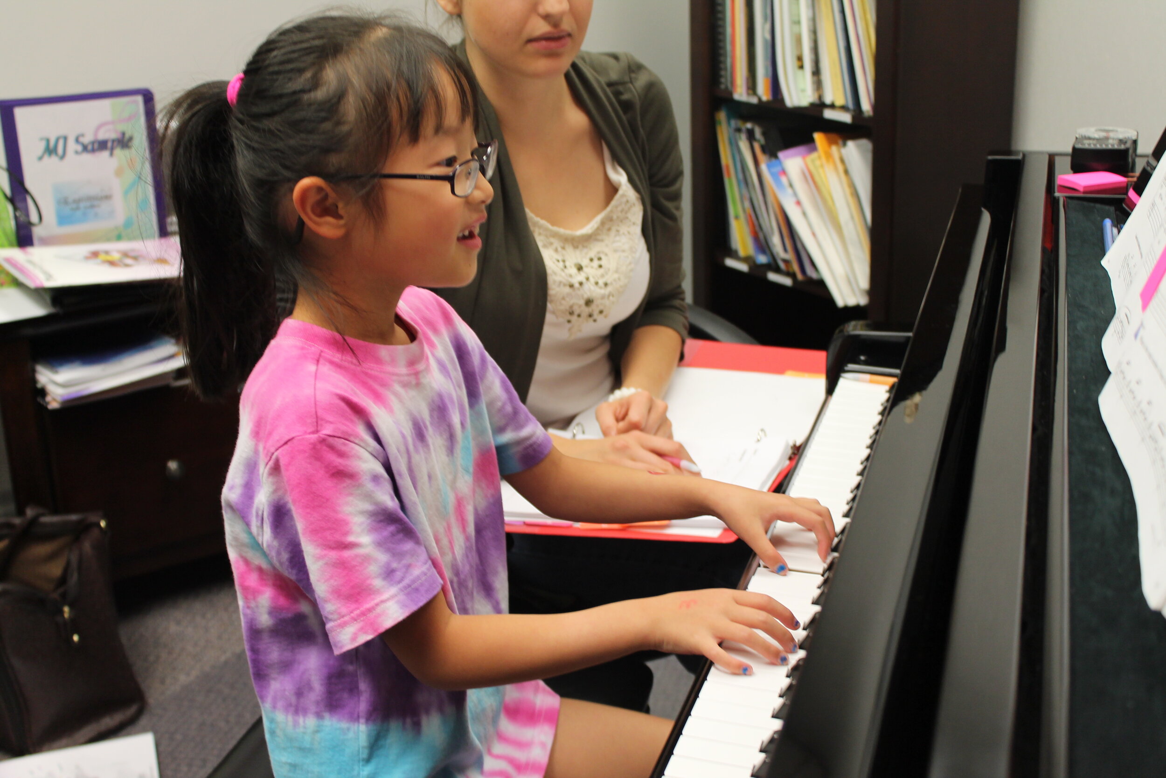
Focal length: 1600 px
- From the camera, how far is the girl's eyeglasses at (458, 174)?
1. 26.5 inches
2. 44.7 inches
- 2.
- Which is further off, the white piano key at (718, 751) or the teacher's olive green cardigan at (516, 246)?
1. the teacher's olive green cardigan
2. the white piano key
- 1.
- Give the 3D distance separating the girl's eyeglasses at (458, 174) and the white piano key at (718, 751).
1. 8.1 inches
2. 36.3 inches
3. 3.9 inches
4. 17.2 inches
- 4.
